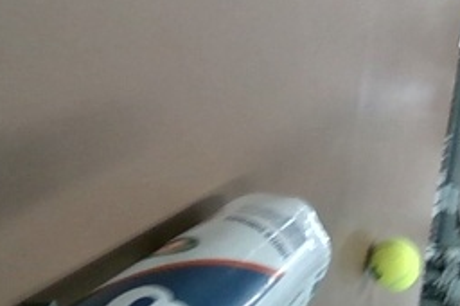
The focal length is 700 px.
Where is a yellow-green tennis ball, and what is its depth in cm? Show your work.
Location: (394, 260)
Endpoints: (395, 238), (395, 290)
Apparent size = 290 - 238 = 52 px
Physical size ~ 6.8 cm
Distance = focal length * physical size / apparent size = 700 * 6.8 / 52 = 91.5 cm
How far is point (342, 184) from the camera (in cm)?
71.4
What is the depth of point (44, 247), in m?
0.275
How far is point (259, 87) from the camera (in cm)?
45.9
